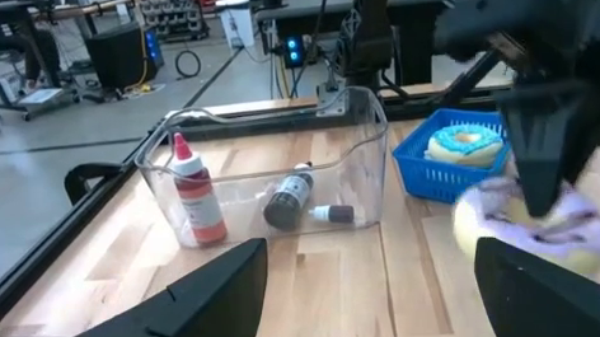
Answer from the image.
> what depth is the spot at pixel (x=364, y=127) at
Roughly is fine.
The depth is 65 centimetres.
> The small red-capped bottle @ (x=197, y=192) or the spot at pixel (x=476, y=307): which one is nearer the camera?
the spot at pixel (x=476, y=307)
> Camera-to-darker bottle @ (x=289, y=197) range? Roughly is fine.
The darker bottle @ (x=289, y=197) sits about 42 centimetres away.
> Distance from camera: which is greater, the spot at pixel (x=510, y=32) or the spot at pixel (x=45, y=99)?
That's the spot at pixel (x=45, y=99).
